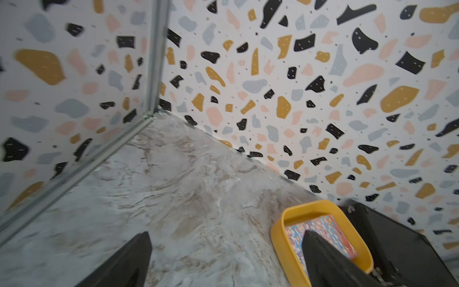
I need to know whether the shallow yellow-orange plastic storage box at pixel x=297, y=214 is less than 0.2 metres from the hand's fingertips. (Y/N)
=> N
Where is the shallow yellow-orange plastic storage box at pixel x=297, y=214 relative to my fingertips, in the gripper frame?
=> right by 0.181 metres / down by 0.239 metres / forward by 0.236 metres
